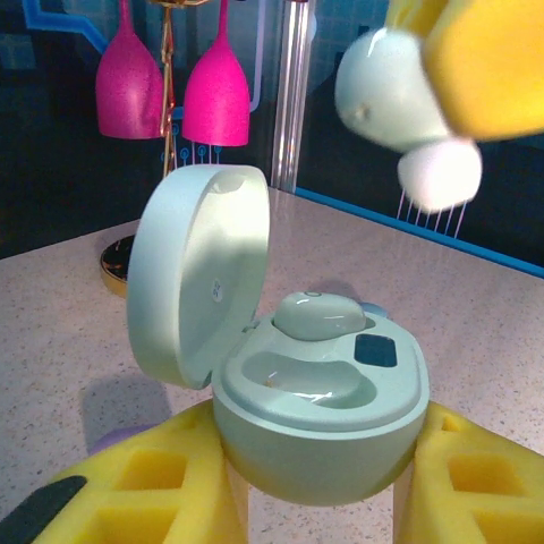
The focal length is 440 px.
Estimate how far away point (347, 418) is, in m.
0.064
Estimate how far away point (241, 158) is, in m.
0.813
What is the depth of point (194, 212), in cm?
6.6
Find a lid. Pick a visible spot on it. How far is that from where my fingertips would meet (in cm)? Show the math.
Where the fingertips would meet: pixel (319, 433), depth ≈ 9.3 cm
Lid: pixel (196, 271), depth ≈ 8.8 cm
Forward = object depth − fingertip depth = 8.8 − 9.3 = -0.5 cm
Right of the fingertips ≈ -2.5 cm
Down from the fingertips ≈ -3.4 cm
Straight-line distance = √(forward² + right² + down²) = √((-0.5)² + (-2.5)² + (-3.4)²) = 4.2 cm
